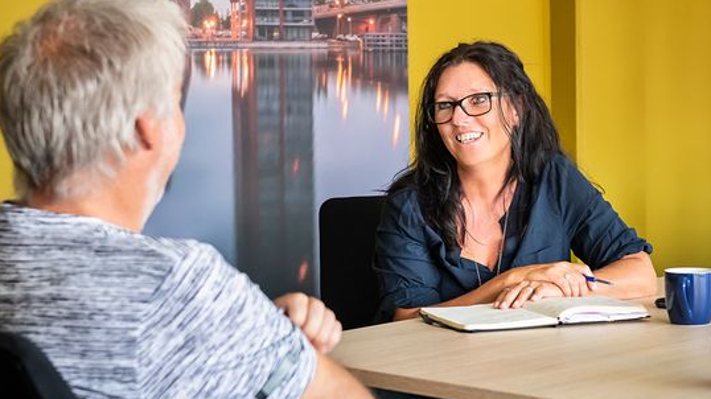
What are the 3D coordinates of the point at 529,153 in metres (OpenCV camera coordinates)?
(0.42, -0.11, 2.91)

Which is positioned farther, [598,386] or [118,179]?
[598,386]

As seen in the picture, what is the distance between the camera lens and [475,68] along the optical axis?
2892 mm

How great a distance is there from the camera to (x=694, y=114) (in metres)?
5.57

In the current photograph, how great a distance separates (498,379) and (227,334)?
0.57 metres

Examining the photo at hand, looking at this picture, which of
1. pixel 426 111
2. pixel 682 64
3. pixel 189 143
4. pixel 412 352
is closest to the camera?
pixel 412 352

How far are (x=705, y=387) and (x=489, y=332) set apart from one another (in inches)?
21.1

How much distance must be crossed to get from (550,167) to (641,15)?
2709 millimetres

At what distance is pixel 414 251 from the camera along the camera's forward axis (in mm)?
2714

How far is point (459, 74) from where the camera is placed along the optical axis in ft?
9.41

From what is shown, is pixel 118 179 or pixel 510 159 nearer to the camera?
pixel 118 179

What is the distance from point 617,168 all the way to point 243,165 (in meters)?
1.89

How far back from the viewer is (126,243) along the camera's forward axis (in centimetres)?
136

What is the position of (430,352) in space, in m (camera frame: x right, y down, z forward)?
(0.13, 0.26, 2.03)

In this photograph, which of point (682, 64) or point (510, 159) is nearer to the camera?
point (510, 159)

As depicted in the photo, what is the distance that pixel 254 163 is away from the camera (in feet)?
14.3

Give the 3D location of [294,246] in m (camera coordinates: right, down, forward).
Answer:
(-0.23, 0.17, 4.44)

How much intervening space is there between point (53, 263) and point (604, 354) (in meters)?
0.96

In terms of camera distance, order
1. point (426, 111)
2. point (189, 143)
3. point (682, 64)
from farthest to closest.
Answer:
point (682, 64)
point (189, 143)
point (426, 111)

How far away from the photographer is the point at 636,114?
17.7ft

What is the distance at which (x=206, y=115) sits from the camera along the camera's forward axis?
4236 millimetres

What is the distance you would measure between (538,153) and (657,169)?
2770 mm

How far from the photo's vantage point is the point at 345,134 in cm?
463
